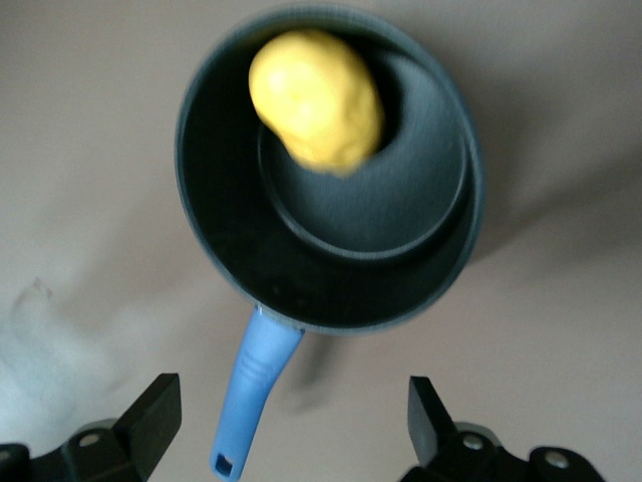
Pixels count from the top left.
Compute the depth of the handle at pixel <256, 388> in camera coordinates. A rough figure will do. I'd estimate 29 cm.
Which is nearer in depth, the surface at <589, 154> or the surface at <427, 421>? I'd say the surface at <427, 421>.
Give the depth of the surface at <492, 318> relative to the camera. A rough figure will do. Roughly 28 cm from the viewpoint.
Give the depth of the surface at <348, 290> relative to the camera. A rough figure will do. I'd estimate 25 cm.
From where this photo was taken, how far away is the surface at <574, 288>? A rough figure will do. Roughly 25 cm.
